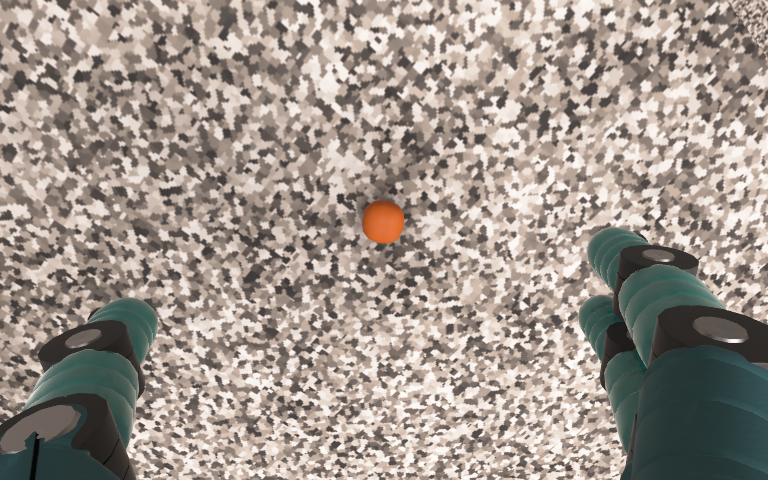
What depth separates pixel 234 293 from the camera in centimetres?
23.9

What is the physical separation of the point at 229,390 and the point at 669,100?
30.5 centimetres

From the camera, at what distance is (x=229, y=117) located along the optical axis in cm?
20.6

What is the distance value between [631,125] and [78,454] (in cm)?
25.2

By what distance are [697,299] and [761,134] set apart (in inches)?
8.34

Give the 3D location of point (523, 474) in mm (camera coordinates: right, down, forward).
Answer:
(102, 172, 298)

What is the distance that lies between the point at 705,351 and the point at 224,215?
213mm

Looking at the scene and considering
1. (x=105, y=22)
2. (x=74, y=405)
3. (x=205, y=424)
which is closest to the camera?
(x=74, y=405)

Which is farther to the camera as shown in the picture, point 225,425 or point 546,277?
point 225,425

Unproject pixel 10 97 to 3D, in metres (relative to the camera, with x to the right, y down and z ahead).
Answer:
(-0.183, -0.070, 0.199)

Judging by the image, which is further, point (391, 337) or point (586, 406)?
point (586, 406)

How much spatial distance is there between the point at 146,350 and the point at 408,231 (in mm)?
145

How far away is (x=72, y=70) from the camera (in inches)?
7.70

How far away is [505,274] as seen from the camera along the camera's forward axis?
9.51 inches

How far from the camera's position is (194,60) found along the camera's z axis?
0.20 m

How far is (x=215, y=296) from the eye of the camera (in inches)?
9.43

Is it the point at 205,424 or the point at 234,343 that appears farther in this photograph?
the point at 205,424

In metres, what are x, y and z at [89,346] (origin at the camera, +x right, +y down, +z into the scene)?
(-0.070, 0.025, 0.097)

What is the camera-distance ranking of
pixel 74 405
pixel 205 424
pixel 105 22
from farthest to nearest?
pixel 205 424 → pixel 105 22 → pixel 74 405

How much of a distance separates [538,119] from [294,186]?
0.13 metres

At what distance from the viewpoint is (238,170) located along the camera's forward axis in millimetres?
215

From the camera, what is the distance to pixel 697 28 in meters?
0.20

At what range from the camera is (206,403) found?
0.871 ft
